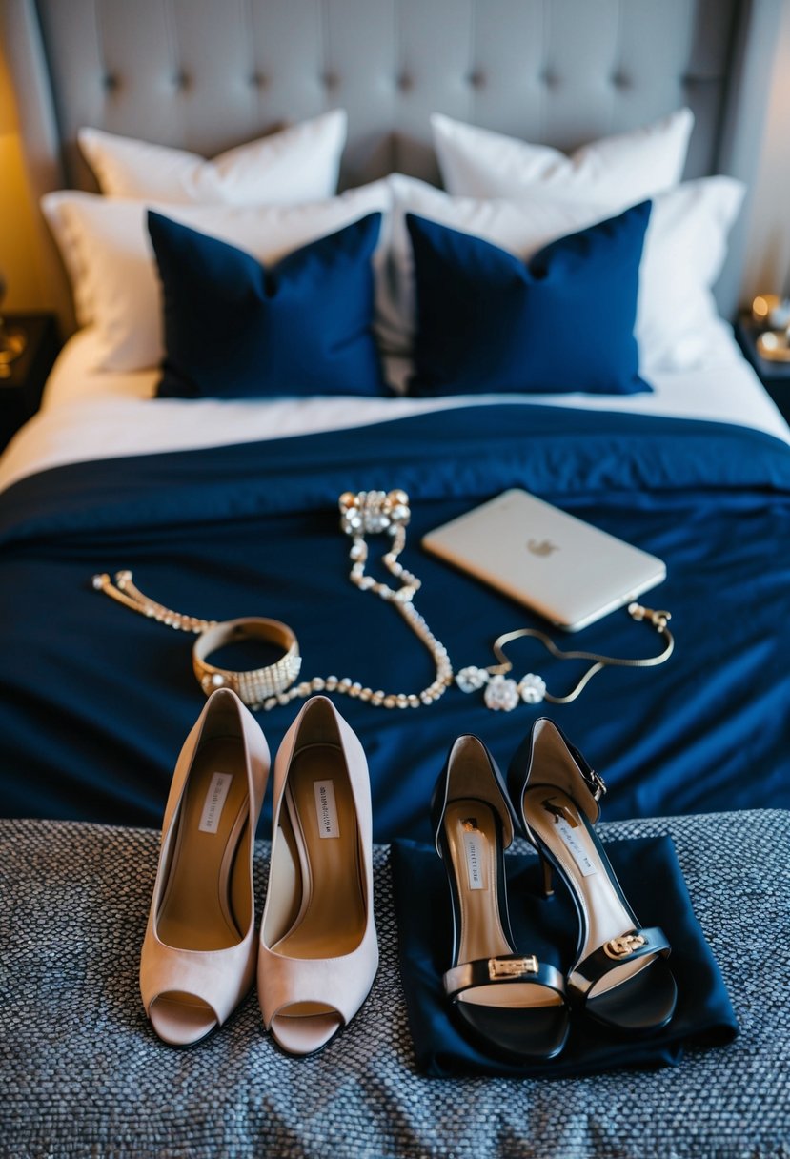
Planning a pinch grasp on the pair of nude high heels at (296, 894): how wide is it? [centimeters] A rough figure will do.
approximately 16 cm
